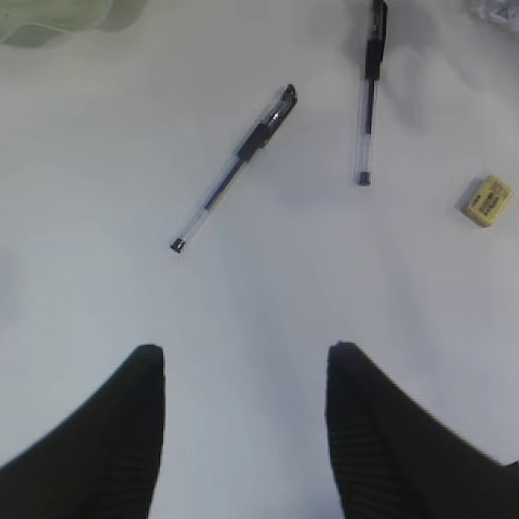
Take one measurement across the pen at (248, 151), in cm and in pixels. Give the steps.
Real span: about 14.8 cm
Edge pixels: (173, 249), (295, 90)
Span in pixels = sqrt((295 - 173)^2 + (249 - 90)^2) = 200 px
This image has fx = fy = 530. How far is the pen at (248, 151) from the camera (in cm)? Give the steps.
Depth = focal length * real span / span in pixels = 530 * 14.8 / 200 = 39.2 cm
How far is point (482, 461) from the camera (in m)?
0.074
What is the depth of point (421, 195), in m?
0.398
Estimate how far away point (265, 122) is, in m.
0.389
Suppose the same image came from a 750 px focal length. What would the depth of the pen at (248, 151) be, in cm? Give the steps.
Depth = focal length * real span / span in pixels = 750 * 14.8 / 200 = 55.5 cm
